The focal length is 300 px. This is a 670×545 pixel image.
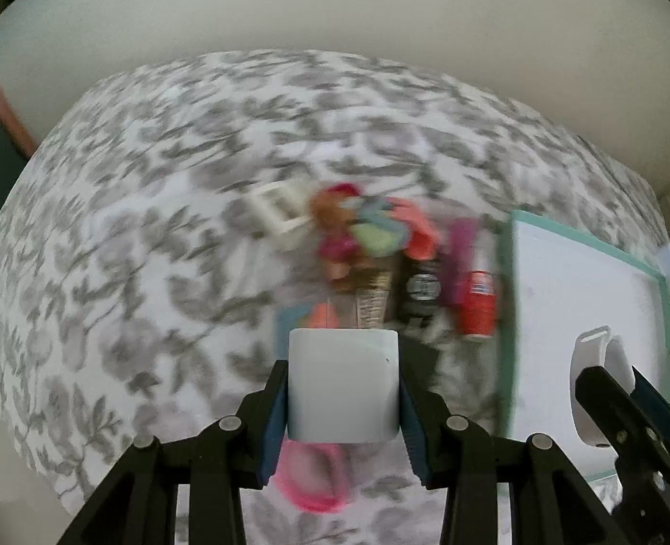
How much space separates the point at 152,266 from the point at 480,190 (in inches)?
12.29

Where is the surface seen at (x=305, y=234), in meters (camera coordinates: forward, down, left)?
(0.229, -0.030, 0.023)

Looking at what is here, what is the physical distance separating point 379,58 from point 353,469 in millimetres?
496

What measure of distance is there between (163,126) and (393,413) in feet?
1.35

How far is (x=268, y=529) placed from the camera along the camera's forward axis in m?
0.14

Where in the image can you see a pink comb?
(461,251)

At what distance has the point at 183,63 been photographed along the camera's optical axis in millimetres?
392

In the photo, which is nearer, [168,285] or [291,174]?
[168,285]

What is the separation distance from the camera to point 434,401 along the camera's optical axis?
8.3 centimetres

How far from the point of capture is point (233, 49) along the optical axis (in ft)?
1.30

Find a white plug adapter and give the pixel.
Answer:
[344,386]

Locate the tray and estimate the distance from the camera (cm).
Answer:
(581, 299), 20.6 cm

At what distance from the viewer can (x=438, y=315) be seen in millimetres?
207

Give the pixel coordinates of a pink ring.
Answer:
(312, 477)

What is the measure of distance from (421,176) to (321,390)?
224mm

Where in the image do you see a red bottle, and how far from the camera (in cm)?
(478, 304), 19.3 cm

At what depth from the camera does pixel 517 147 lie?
0.926 feet

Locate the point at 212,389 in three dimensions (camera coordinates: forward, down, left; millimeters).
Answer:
(187, 83, 89)

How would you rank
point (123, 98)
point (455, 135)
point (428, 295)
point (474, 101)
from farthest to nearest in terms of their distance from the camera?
point (123, 98)
point (474, 101)
point (455, 135)
point (428, 295)

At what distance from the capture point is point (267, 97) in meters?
0.32

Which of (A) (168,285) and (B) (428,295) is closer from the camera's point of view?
(B) (428,295)

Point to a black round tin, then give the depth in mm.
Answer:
[423, 287], 189 mm

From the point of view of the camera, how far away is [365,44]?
364 mm
